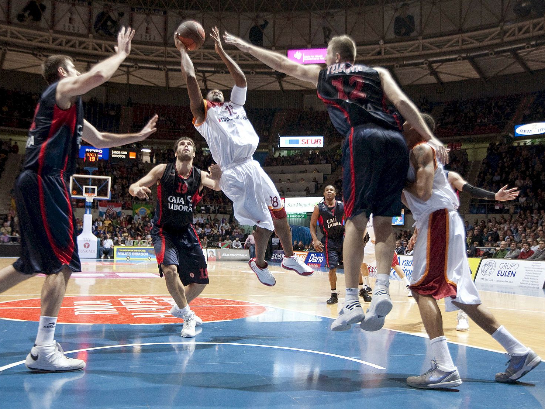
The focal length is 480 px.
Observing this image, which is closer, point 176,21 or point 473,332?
point 473,332

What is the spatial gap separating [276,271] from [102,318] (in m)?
12.4

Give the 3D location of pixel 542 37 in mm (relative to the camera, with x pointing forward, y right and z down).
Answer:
(20648, 11489, -7079)

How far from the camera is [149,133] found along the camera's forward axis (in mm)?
4789

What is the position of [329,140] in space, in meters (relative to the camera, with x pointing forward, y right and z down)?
(33.46, 3.96, -4.41)

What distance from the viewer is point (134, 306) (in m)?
7.53

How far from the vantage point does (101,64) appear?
3708 millimetres

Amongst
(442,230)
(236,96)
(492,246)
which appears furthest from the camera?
(492,246)

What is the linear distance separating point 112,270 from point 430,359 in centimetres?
1256

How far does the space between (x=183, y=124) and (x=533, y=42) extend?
2181cm

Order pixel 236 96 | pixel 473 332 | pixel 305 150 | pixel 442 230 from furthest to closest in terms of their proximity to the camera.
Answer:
pixel 305 150
pixel 473 332
pixel 236 96
pixel 442 230

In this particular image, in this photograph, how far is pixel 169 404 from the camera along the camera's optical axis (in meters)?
2.94

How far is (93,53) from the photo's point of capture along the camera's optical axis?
2397 centimetres

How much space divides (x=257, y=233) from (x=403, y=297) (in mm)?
5883

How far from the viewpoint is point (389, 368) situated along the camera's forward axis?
4.11 m

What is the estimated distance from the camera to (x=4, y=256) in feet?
70.9

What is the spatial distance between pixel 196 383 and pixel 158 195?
9.41ft

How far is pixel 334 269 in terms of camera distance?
29.6 ft

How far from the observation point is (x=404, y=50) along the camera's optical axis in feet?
82.9

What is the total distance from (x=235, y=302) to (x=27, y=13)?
23609mm

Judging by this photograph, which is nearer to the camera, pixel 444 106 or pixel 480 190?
pixel 480 190

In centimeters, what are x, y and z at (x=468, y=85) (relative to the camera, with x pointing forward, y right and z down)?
(3093, 1249, -756)

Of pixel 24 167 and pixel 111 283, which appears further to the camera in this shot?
pixel 111 283
